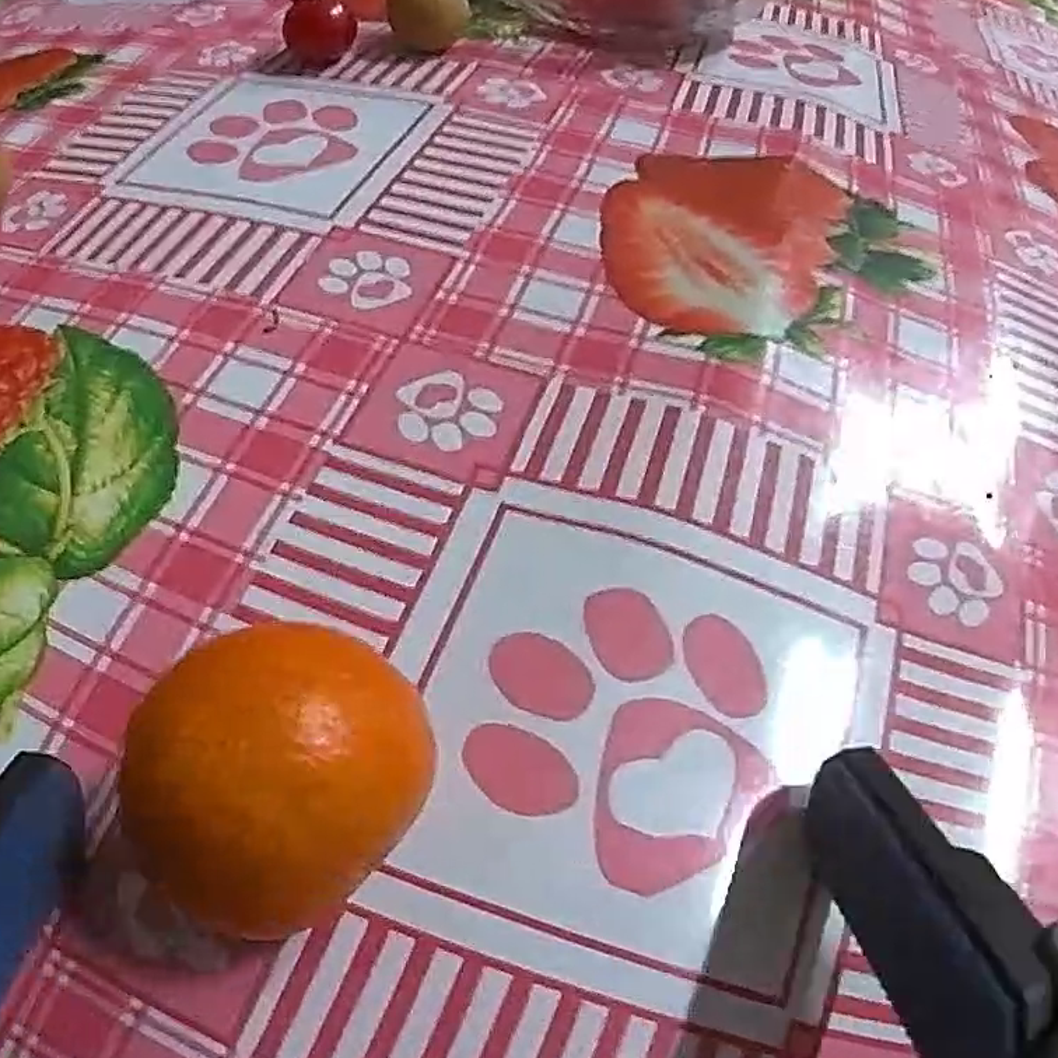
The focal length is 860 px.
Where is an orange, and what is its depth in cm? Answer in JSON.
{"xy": [272, 777], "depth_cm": 8.4}
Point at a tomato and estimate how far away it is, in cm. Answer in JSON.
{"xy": [319, 25], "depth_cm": 22.5}
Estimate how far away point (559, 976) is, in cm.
9.8
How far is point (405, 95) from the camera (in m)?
0.223
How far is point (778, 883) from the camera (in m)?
0.104
